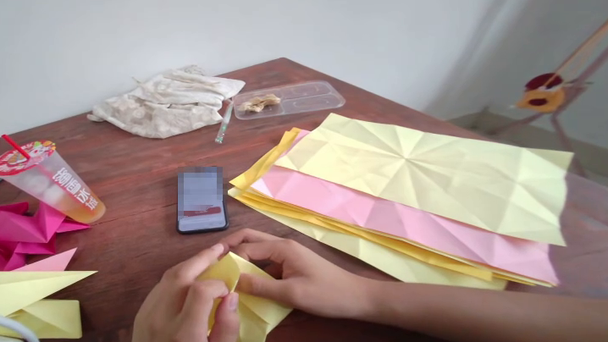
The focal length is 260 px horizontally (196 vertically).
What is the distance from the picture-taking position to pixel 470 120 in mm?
1619

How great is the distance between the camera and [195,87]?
1.980 ft

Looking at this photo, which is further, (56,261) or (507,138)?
(507,138)

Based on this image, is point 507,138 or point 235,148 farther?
point 507,138

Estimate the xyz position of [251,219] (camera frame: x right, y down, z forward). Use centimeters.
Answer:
(-6.8, 9.0, 37.3)

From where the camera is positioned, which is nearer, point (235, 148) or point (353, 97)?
point (235, 148)

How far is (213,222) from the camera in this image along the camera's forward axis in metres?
0.347

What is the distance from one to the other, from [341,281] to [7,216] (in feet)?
1.521

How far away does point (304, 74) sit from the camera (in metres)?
0.751

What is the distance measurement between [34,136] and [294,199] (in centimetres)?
75.0

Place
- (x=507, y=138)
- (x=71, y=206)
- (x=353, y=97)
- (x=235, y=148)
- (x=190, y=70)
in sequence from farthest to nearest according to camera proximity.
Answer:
(x=507, y=138) → (x=190, y=70) → (x=353, y=97) → (x=235, y=148) → (x=71, y=206)

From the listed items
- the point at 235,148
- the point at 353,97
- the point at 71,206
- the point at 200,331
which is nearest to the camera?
the point at 200,331

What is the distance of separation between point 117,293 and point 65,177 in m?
0.208

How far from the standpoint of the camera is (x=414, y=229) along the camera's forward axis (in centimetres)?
37.1

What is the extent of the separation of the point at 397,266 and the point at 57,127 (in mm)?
863

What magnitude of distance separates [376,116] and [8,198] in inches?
30.07

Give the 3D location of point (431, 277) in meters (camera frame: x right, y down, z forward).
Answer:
(0.112, 0.139, 0.342)

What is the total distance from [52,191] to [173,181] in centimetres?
19.4

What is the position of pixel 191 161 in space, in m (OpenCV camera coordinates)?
(-0.196, -0.023, 0.459)

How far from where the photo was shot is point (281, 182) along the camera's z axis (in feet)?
1.340

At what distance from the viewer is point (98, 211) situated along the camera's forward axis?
1.133ft

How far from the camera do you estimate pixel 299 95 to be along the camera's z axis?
64.5cm

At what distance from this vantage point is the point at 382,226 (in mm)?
371
